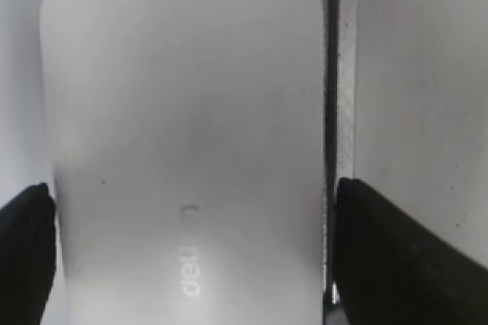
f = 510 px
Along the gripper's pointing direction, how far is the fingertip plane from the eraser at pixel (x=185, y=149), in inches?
0.2

